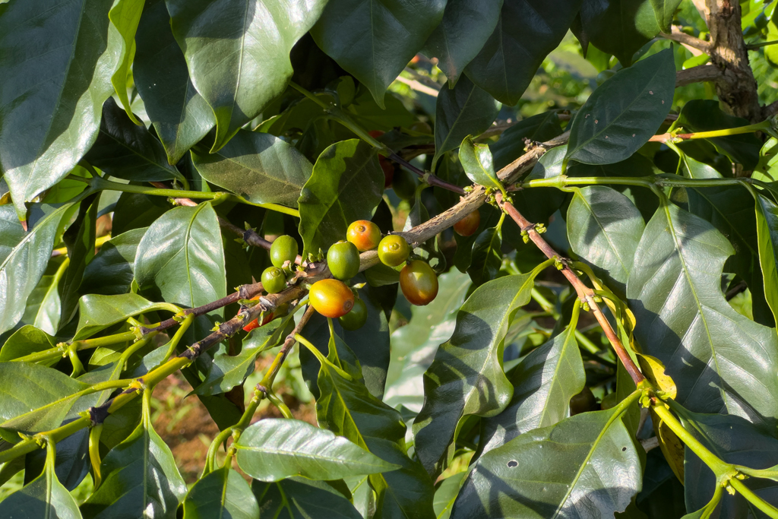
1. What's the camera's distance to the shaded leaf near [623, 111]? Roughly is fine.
25 centimetres
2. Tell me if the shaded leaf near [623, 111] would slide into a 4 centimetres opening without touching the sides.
yes
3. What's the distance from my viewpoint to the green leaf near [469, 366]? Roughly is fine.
24 centimetres
